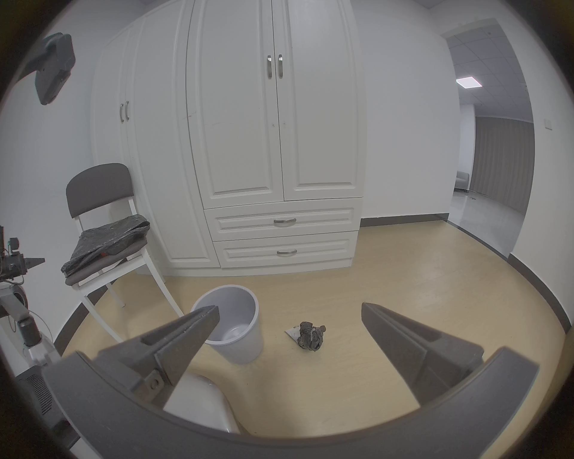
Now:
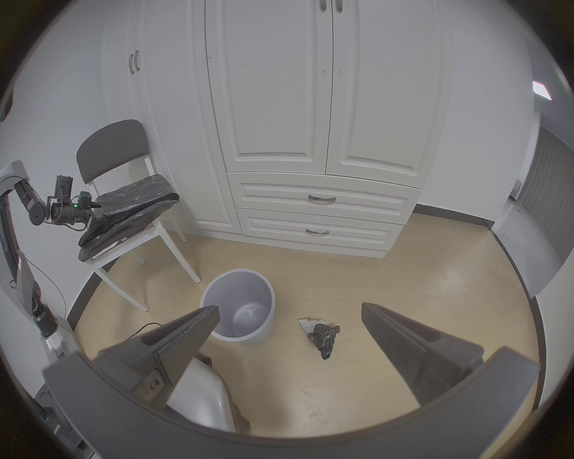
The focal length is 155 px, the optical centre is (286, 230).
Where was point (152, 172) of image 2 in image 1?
[134, 212]
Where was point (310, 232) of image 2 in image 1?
[280, 254]
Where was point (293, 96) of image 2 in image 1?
[253, 145]
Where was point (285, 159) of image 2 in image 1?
[251, 193]
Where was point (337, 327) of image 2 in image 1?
[323, 327]
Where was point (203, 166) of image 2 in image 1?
[182, 206]
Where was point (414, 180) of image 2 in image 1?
[354, 192]
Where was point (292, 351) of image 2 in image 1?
[286, 361]
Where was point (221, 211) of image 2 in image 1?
[199, 247]
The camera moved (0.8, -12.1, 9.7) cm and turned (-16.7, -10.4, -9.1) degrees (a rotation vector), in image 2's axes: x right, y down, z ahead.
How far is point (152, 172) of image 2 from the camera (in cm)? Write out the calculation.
In image 1: (134, 212)
Lens distortion: too large to triangulate
Estimated depth ≈ 59.6 cm
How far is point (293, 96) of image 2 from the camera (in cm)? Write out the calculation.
In image 1: (253, 145)
Lens distortion: too large to triangulate
Estimated depth ≈ 38.1 cm
